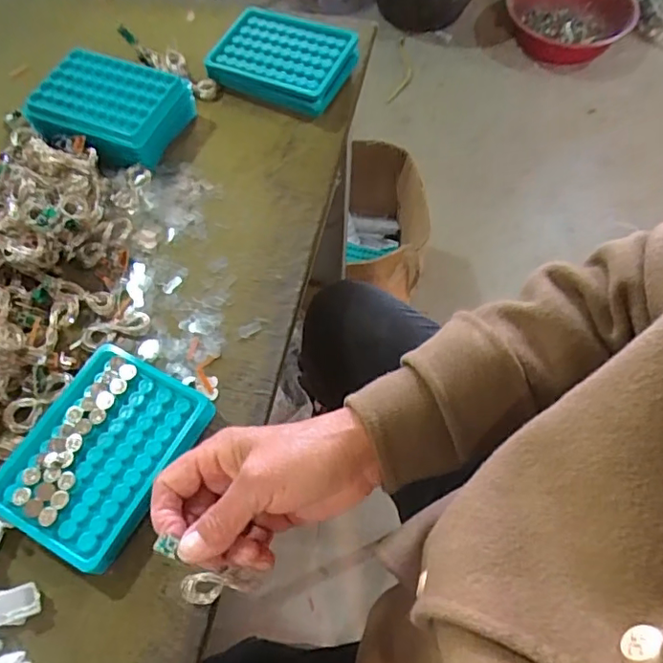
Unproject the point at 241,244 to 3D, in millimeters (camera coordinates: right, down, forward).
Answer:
(-77, -75, 471)

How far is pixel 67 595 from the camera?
0.342m

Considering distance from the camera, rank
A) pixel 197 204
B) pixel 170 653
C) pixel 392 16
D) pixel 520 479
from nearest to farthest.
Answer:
1. pixel 520 479
2. pixel 170 653
3. pixel 197 204
4. pixel 392 16

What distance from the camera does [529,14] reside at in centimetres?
156.3

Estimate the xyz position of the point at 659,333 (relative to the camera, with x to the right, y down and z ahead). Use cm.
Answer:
(12.4, 0.1, 21.2)

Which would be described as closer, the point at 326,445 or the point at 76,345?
the point at 326,445

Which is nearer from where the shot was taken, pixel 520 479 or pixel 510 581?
pixel 510 581

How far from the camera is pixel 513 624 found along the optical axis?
213mm

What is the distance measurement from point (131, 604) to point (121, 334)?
0.194 metres

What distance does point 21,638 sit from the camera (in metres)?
0.327

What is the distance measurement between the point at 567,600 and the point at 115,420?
292 millimetres

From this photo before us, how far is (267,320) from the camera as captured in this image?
17.11 inches

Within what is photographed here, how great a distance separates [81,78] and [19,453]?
0.346 meters

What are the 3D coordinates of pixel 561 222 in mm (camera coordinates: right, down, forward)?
(568, -270, 1385)

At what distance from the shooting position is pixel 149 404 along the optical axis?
0.382 metres

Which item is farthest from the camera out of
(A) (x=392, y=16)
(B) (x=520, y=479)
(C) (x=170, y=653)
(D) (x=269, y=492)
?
(A) (x=392, y=16)

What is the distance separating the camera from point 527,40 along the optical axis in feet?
4.728

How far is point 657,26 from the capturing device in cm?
152.6

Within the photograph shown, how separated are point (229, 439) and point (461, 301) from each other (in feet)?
3.505

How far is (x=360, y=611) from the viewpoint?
0.976 m

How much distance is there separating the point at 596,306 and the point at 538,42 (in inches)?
54.57

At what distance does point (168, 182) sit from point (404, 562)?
37.5cm

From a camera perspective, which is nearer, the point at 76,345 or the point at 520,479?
the point at 520,479
